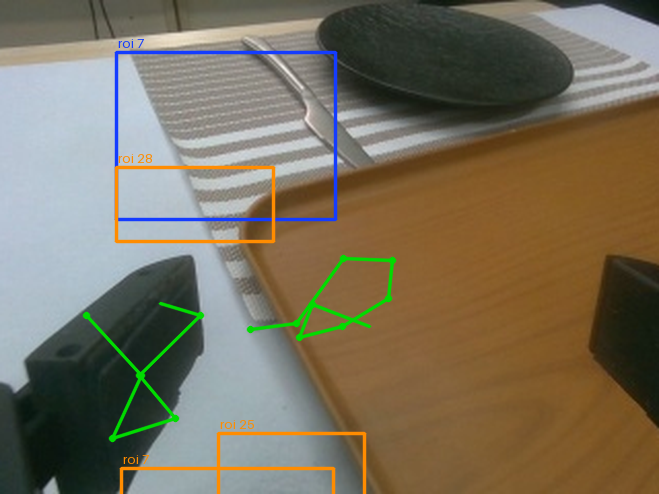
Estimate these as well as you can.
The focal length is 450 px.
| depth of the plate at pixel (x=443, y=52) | 386 millimetres |
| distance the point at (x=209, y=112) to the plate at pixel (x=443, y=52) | 214 millimetres |
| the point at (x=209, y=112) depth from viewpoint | 305 millimetres |
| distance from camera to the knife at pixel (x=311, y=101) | 318 millimetres |
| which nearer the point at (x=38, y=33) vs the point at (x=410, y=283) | the point at (x=410, y=283) |
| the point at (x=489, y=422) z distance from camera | 157 millimetres |
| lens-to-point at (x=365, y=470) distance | 137 millimetres |
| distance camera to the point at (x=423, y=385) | 166 millimetres |
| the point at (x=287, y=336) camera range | 166 millimetres |
